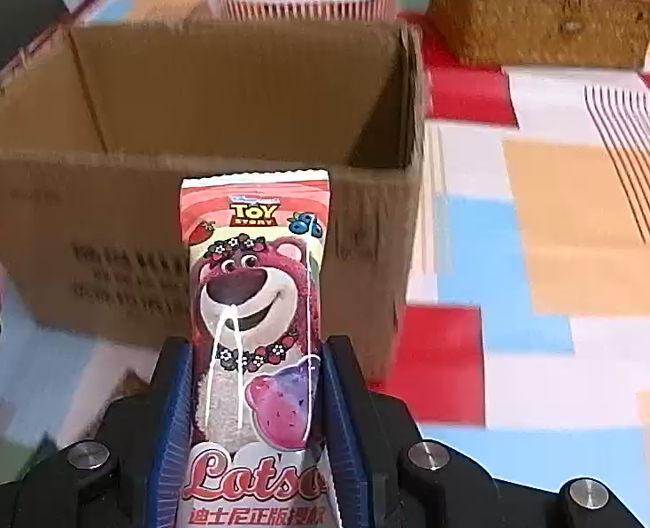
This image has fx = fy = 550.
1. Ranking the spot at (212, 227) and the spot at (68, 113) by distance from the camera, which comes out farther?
the spot at (68, 113)
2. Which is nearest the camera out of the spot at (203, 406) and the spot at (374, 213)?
the spot at (203, 406)
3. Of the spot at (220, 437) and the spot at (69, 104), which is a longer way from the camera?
the spot at (69, 104)
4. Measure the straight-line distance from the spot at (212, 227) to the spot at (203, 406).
45 millimetres
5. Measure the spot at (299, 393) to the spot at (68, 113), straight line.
307 millimetres
